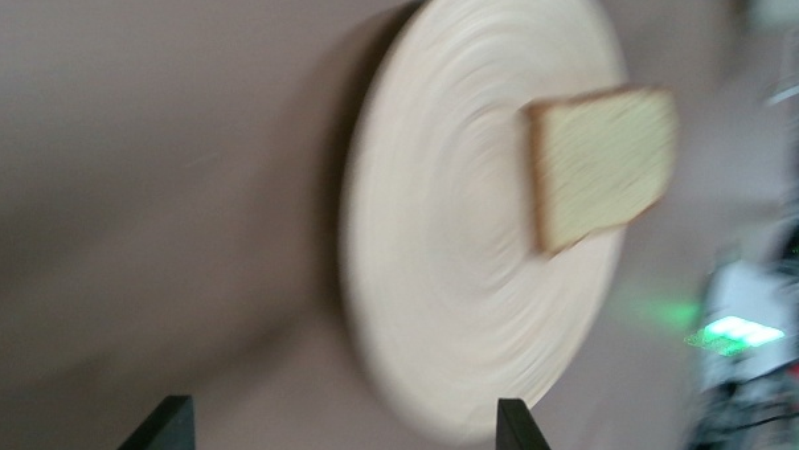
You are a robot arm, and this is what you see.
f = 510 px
What forward advance puts the fingertips level with the bread at <603, 146>? 24.5 centimetres
Could you tell me how far to the left or right the bread at <603, 146> is from the fingers? right: 18.5 centimetres
Estimate the vertical offset, in the end effector's frame, from the end-effector axis to the bread at <603, 146>. up: 9.5 centimetres
